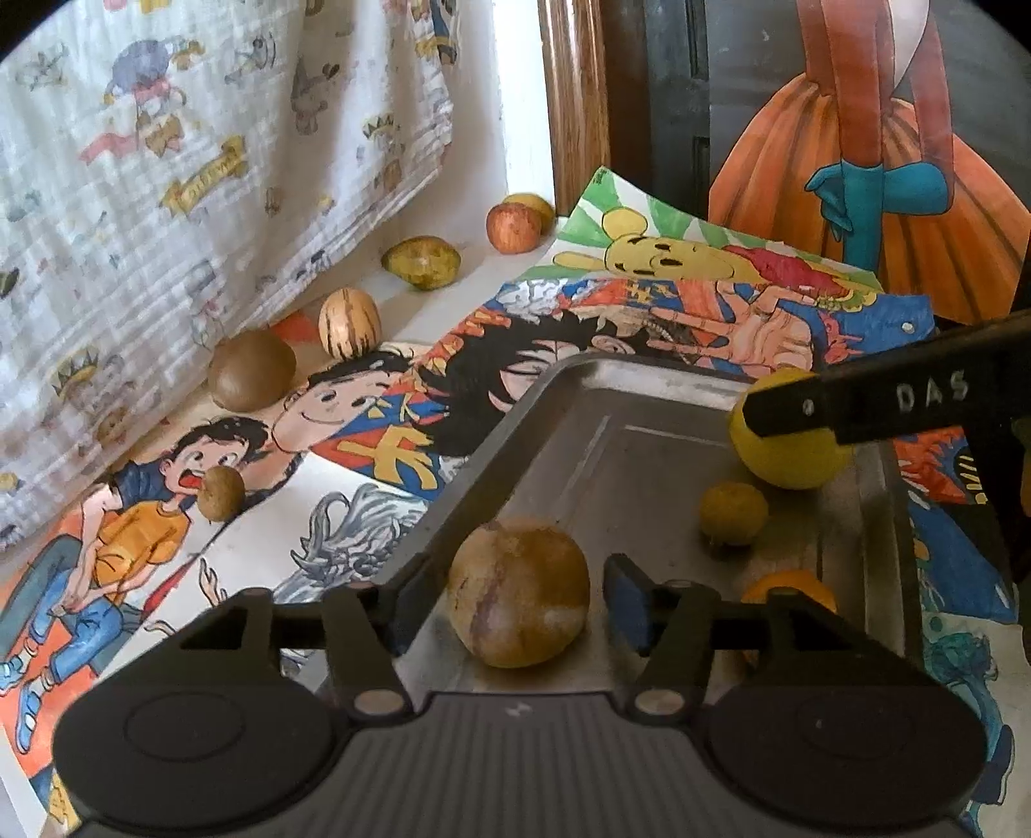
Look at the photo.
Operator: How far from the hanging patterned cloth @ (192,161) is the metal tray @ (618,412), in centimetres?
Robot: 30.8 centimetres
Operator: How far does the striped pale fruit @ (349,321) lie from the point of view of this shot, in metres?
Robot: 0.321 metres
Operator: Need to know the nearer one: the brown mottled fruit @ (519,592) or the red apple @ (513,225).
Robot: the brown mottled fruit
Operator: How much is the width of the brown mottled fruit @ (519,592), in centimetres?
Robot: 4.2 centimetres
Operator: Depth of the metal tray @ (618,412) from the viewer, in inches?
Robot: 10.3 inches
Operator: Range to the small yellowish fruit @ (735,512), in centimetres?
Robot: 17.5 centimetres
